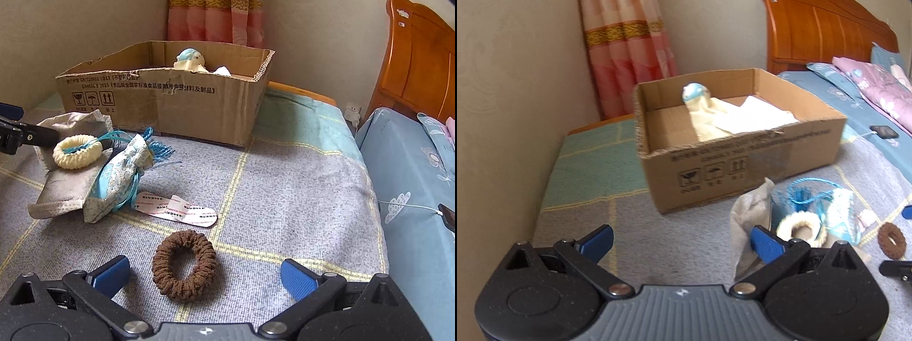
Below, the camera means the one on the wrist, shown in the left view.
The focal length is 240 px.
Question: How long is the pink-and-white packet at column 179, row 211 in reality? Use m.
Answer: About 0.068 meters.

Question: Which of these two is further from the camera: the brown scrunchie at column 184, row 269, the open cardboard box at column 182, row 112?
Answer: The open cardboard box.

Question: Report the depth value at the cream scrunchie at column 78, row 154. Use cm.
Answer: About 16.2 centimeters.

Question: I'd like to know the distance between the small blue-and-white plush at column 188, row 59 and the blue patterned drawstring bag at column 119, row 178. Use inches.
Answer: About 11.7 inches.

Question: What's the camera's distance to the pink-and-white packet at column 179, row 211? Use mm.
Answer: About 181 millimeters.

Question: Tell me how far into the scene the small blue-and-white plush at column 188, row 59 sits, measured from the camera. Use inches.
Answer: About 13.7 inches.

